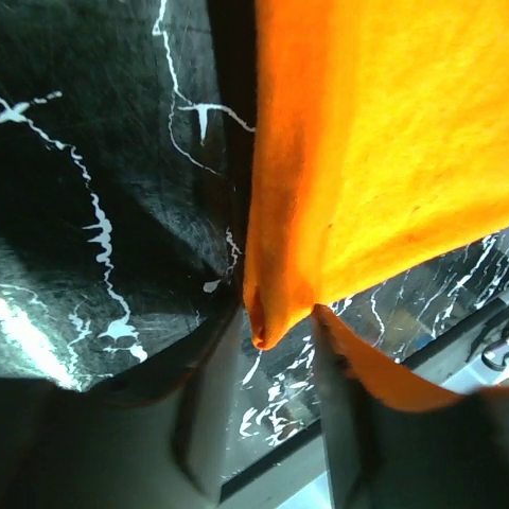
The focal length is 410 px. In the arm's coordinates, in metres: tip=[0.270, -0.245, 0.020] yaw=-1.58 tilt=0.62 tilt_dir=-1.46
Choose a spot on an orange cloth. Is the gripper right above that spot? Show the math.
Orange cloth: at (423, 124)
Where the gripper would land: (273, 312)
Gap right in the image ≈ 0.053 m
Gap up in the image ≈ 0.058 m
Image right, in the arm's axes = (cos(yaw), sin(yaw)) = (cos(-1.58), sin(-1.58)) = (-0.009, -1.000)
Image up, in the arm's axes = (-sin(yaw), cos(yaw)) = (1.000, -0.009)
Move = gap right · image right + gap up · image up = 0.053 · (-0.009, -1.000) + 0.058 · (1.000, -0.009) = (0.058, -0.054) m
New position = tip + move = (0.270, -0.245) + (0.058, -0.054) = (0.328, -0.299) m
Distance to move = √(0.058² + (-0.054)²) = 0.079 m
Lined up (within 0.02 m)? 0.079 ≥ 0.02, so no
